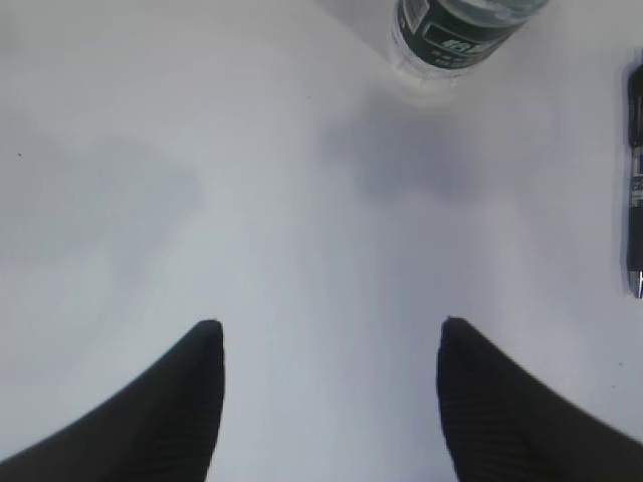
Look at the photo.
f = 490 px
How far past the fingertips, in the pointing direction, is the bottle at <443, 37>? Looks like 0.134 metres.
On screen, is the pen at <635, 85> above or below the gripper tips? The pen at <635, 85> appears above the gripper tips in the image.
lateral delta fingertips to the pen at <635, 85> That's 0.174 metres to the right.
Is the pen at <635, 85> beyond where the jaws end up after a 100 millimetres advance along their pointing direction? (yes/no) yes
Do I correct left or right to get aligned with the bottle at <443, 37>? Right.
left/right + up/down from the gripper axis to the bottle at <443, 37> Move the gripper 0.051 metres to the right and 0.071 metres up.
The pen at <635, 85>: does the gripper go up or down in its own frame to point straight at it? In the gripper frame, pointing straight at the pen at <635, 85> requires the gripper to move up.
